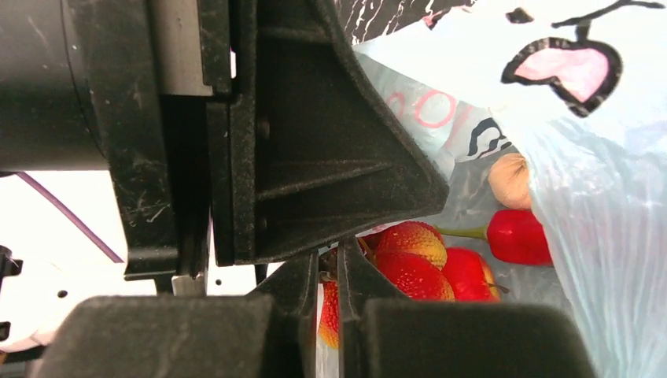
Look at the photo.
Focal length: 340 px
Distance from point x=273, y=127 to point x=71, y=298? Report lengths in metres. 0.283
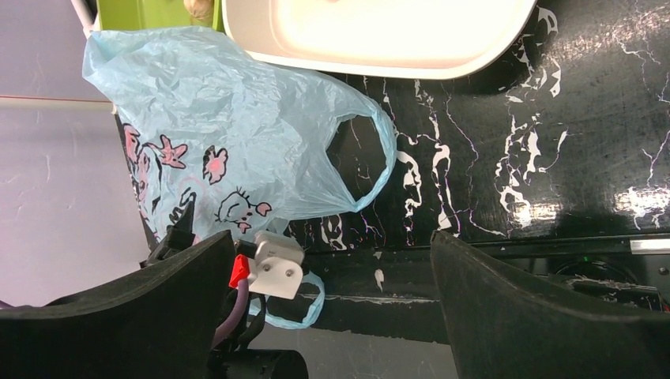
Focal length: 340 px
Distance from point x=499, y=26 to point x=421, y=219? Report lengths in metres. 0.212
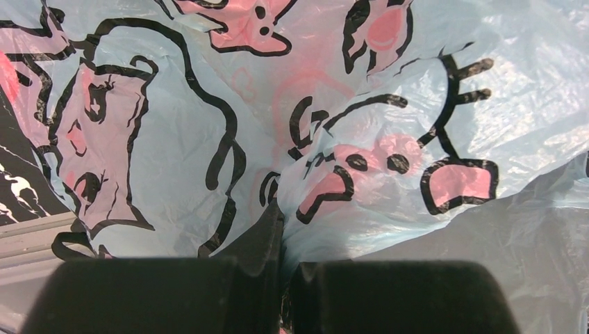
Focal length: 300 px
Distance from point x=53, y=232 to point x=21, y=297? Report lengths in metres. 0.147
